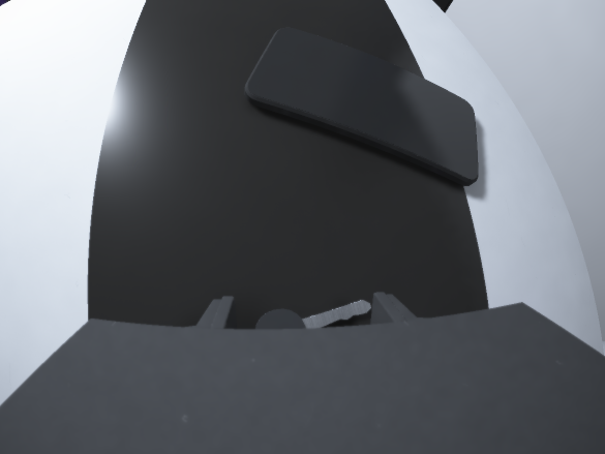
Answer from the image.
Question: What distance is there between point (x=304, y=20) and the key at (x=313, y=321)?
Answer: 21cm

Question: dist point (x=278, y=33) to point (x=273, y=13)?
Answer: 4cm

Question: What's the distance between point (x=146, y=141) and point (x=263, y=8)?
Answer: 15cm

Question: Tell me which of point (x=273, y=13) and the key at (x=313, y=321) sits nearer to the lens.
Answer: the key at (x=313, y=321)

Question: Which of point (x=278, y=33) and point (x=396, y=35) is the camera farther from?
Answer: point (x=396, y=35)

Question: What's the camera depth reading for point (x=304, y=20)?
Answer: 20cm

